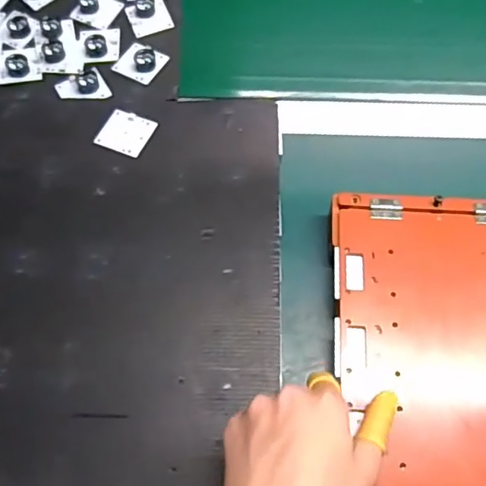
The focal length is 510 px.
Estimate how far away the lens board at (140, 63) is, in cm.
54.8
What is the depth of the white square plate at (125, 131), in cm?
50.1
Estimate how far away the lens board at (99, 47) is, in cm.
56.1
